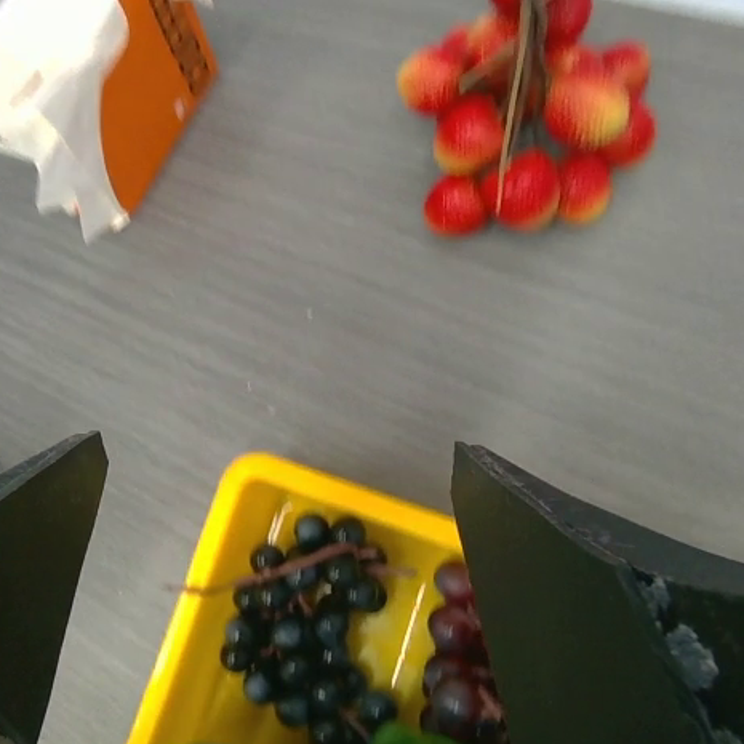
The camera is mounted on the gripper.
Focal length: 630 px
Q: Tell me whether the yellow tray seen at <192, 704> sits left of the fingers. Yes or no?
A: Yes
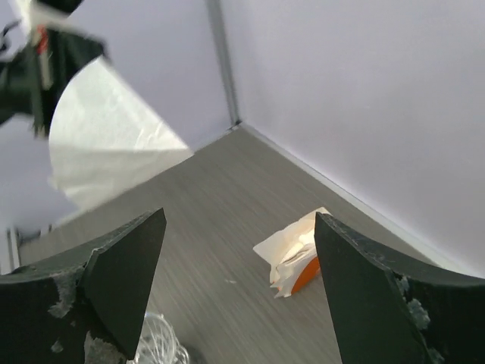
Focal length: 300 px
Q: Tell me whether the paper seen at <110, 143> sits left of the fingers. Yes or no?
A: Yes
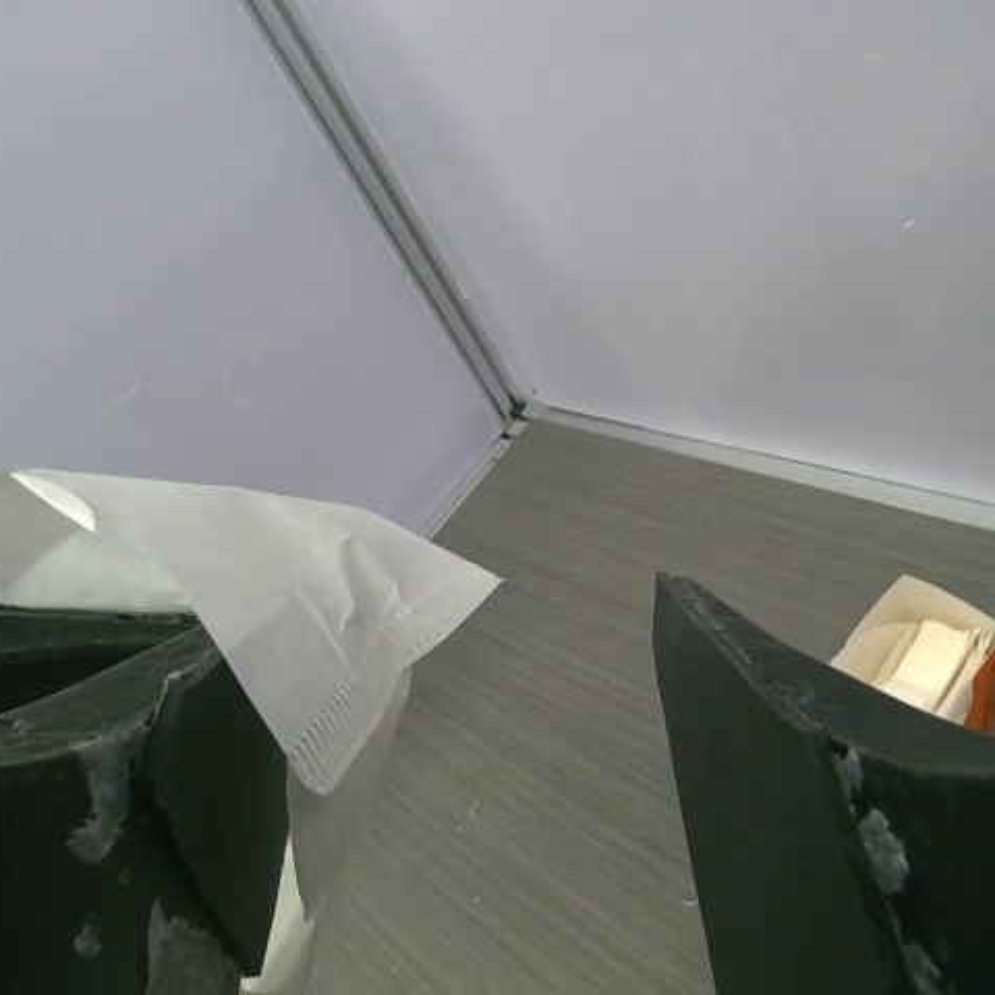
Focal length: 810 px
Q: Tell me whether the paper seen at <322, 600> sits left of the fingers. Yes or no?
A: Yes
